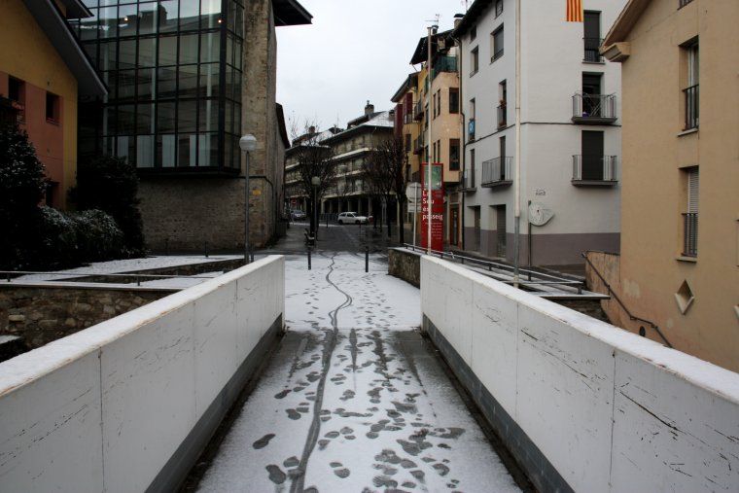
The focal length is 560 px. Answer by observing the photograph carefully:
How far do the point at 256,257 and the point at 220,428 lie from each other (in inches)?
677

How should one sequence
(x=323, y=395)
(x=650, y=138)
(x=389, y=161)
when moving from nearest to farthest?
(x=323, y=395), (x=650, y=138), (x=389, y=161)

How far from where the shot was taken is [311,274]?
58.5 feet

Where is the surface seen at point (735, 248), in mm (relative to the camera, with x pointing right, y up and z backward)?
(6536, -35, -10078)

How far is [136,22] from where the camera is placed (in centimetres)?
2702

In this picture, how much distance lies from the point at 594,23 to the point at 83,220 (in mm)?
21212

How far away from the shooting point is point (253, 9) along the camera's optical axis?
2900 cm

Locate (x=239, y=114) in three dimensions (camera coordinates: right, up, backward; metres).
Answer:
(-6.45, 6.57, -28.05)

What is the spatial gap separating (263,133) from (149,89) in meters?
5.73

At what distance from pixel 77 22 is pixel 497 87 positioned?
20.9 m

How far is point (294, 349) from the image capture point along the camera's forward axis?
7.63 meters

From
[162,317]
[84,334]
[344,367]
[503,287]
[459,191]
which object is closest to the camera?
[84,334]

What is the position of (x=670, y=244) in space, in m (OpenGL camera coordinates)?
(6.56, 0.04, -12.30)

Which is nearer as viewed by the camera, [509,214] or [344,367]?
[344,367]

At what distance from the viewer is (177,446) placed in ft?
11.9

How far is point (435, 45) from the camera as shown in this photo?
37.7 m

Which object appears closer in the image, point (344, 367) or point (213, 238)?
point (344, 367)

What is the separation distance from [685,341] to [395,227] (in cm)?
4758

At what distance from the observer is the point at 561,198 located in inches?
941

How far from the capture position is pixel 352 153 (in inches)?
2847

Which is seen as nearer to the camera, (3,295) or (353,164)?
(3,295)

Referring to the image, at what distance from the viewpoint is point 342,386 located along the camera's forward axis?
5934 millimetres

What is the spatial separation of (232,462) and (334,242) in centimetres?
3262
